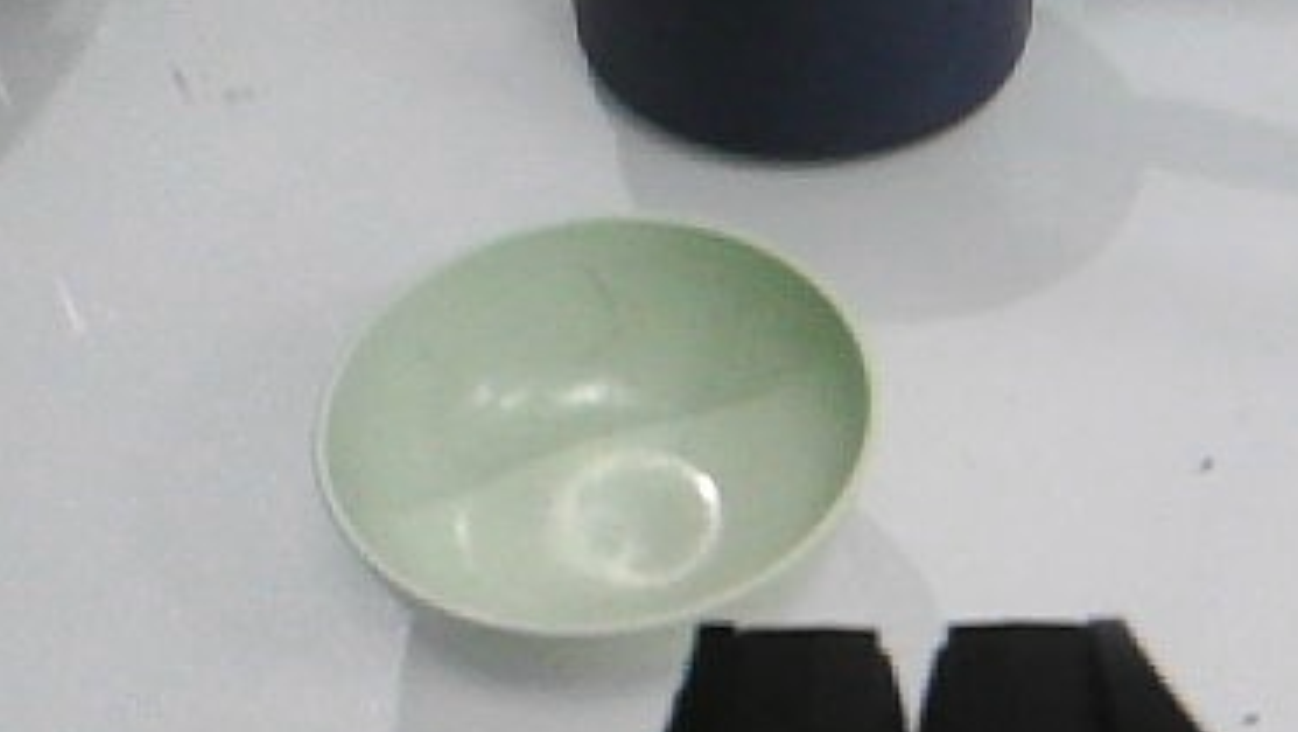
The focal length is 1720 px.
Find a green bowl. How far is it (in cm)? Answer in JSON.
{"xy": [600, 425], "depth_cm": 49.4}
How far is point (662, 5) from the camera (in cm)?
53.3
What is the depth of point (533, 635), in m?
0.384
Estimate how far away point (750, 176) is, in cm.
56.9
